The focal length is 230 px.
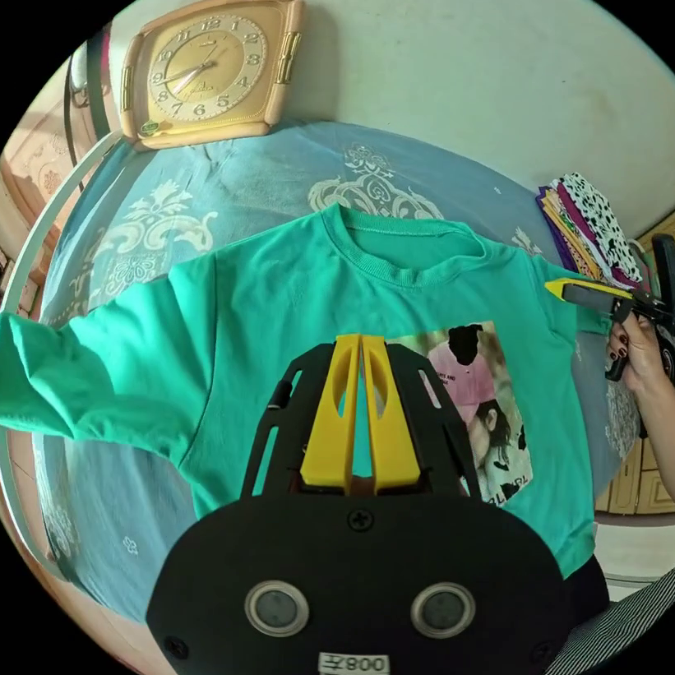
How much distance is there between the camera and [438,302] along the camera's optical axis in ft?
0.956

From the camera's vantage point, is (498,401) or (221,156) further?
(221,156)

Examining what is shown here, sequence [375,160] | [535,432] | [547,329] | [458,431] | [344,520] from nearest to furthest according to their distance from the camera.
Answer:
[344,520]
[458,431]
[535,432]
[547,329]
[375,160]

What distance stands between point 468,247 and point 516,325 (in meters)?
0.157

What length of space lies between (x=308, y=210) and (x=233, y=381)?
0.254 metres

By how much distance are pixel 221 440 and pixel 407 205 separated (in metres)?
0.432

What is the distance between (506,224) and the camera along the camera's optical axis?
40.7cm

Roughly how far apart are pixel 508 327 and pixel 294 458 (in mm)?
375

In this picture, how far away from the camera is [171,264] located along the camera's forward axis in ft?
0.834

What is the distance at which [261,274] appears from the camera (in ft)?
0.852

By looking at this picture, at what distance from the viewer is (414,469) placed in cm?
5.9

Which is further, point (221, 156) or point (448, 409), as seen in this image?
point (221, 156)

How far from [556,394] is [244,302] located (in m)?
0.499

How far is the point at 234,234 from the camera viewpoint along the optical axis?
280 millimetres

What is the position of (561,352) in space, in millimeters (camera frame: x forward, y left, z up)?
(303, -418, -25)

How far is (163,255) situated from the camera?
255 mm

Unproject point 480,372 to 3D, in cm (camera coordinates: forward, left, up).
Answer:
(27.0, -19.1, -4.6)

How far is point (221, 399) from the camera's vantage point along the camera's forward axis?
0.207m

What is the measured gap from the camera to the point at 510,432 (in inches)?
9.72

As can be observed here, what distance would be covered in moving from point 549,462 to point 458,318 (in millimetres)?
294

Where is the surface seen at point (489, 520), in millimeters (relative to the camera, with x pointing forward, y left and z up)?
(39, -37, -47)

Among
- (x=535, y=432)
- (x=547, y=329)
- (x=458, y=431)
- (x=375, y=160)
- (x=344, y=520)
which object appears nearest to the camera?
(x=344, y=520)
